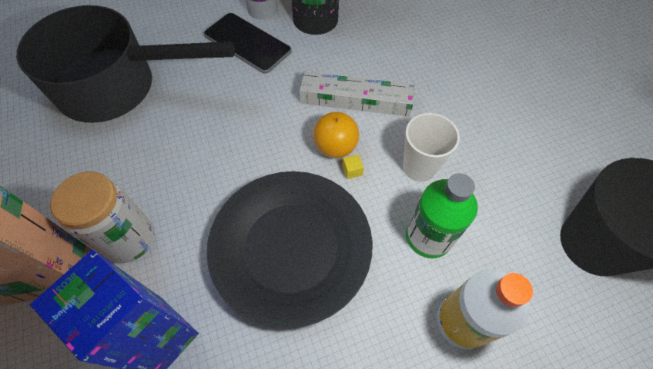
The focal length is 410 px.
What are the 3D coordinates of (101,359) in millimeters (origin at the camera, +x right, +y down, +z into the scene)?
(-197, 153, 363)

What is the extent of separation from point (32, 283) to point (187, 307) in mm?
181

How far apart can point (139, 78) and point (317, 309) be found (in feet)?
1.545

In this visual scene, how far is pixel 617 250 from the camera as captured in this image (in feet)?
1.579

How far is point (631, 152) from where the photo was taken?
2.186ft

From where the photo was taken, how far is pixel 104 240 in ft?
1.622

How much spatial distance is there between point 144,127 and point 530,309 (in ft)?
2.089

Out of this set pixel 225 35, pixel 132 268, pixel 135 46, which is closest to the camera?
pixel 132 268

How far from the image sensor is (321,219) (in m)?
0.600

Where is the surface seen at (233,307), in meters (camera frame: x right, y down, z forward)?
(-0.117, 0.155, 0.524)

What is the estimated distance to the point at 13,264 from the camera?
17.42 inches

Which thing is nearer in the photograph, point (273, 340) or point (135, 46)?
point (273, 340)

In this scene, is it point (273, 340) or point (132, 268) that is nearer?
point (273, 340)

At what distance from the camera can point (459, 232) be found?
497 mm

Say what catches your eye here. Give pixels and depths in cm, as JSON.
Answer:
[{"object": "cup", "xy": [430, 141], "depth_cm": 62.9}, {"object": "pot", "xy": [91, 51], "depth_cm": 74.8}, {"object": "box", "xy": [112, 317], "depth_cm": 35.1}]

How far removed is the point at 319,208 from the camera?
606 mm

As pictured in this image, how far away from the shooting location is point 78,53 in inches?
29.03

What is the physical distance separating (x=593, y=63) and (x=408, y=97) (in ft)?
1.226
